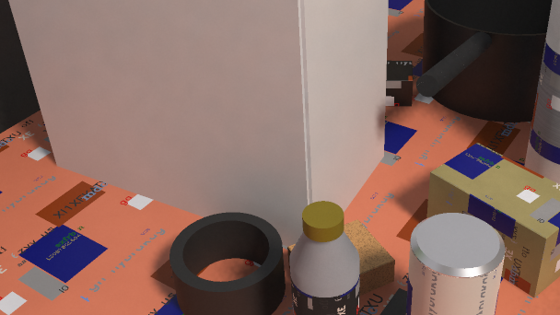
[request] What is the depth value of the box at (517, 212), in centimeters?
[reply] 61.1
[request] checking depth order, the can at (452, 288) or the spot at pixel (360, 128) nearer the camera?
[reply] can at (452, 288)
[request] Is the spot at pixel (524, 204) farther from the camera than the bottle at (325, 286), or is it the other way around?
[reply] spot at pixel (524, 204)
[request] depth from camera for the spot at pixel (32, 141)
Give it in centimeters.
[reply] 86.9
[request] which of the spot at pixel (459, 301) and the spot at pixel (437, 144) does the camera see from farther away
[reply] spot at pixel (437, 144)
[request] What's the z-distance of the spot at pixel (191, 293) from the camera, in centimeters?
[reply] 60.1
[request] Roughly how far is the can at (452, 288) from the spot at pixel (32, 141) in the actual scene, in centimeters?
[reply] 57.1
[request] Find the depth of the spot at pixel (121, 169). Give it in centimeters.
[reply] 76.5
